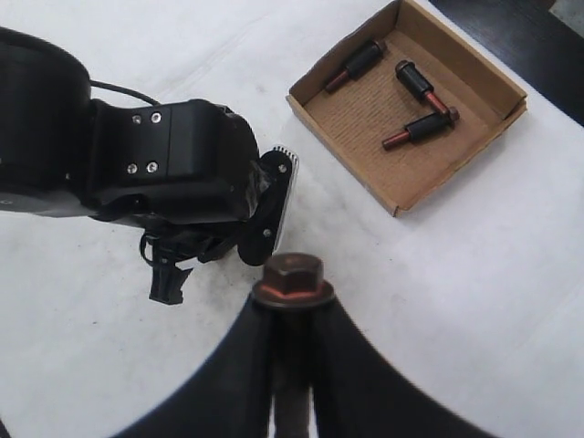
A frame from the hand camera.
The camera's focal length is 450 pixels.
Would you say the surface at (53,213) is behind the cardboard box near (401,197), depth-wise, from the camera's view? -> no
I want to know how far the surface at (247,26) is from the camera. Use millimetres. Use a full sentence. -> The surface at (247,26) appears at a camera distance of 495 mm.
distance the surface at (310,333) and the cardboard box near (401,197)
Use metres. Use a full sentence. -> Taking depth into account, the surface at (310,333) and the cardboard box near (401,197) are 0.338 m apart.
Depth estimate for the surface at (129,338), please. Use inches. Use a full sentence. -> From the lens, the surface at (129,338) is about 17.0 in away.
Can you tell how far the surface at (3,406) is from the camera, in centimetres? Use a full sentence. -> From where the picture was taken, the surface at (3,406) is about 43.4 cm away.
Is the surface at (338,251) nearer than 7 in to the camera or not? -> no
